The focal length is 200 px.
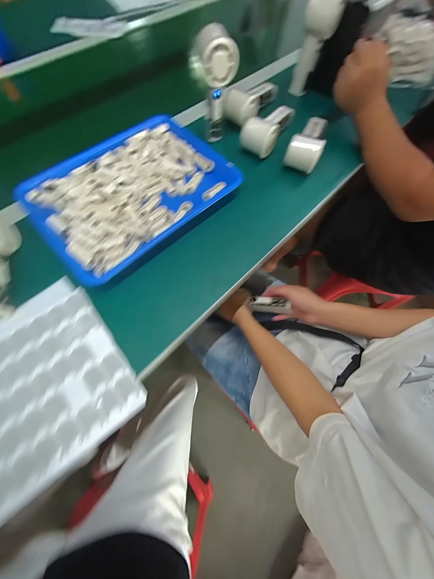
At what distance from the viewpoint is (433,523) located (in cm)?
13.1

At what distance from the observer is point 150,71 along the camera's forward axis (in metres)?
0.529

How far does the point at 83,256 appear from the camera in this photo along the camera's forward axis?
31.7cm

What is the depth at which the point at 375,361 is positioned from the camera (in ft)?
0.978

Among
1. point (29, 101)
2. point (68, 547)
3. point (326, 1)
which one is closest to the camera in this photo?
point (68, 547)

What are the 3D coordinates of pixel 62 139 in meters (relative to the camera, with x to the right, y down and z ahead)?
(-0.376, -0.365, 0.491)

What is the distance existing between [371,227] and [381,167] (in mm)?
179

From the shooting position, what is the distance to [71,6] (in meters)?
0.631

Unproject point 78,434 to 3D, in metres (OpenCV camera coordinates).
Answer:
(-0.171, 0.179, 0.249)

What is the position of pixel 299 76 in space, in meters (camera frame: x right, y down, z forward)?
(0.263, -0.676, 0.641)

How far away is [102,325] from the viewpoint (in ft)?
0.974

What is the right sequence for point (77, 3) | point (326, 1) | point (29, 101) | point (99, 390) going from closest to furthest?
1. point (99, 390)
2. point (326, 1)
3. point (29, 101)
4. point (77, 3)

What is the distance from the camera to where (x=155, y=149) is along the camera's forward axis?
40.1 cm

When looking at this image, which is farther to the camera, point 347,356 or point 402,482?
point 347,356

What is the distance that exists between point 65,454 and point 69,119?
68.3cm

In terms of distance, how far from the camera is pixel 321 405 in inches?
10.93

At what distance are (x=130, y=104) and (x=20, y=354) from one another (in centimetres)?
64.8

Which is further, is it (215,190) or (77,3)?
(77,3)

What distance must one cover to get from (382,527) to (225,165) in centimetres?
49.6

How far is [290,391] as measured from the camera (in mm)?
301

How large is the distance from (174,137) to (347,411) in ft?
1.878

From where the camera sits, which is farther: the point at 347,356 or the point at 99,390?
the point at 347,356

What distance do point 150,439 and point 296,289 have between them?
1.593 feet
